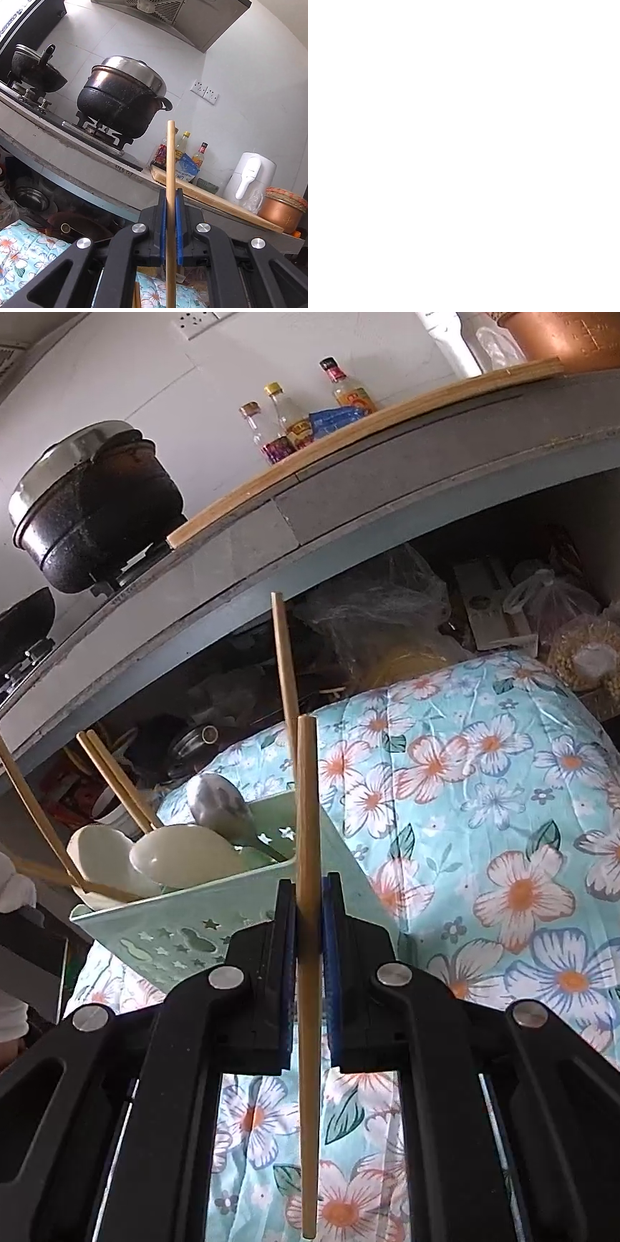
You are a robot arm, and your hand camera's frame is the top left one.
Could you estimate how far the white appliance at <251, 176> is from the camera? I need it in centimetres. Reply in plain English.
The estimated depth of the white appliance at <251, 176> from the camera is 74.0 cm.
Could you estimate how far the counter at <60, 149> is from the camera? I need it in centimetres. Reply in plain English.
The estimated depth of the counter at <60, 149> from the camera is 32.9 cm.
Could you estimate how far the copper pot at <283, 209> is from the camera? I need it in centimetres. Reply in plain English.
The estimated depth of the copper pot at <283, 209> from the camera is 50.8 cm.
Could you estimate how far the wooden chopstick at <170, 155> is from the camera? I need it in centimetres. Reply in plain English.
The estimated depth of the wooden chopstick at <170, 155> from the camera is 14.1 cm.
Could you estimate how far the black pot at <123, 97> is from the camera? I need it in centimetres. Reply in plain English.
The estimated depth of the black pot at <123, 97> from the camera is 48.2 cm.
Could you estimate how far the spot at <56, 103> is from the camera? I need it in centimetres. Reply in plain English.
The estimated depth of the spot at <56, 103> from the camera is 84.8 cm.
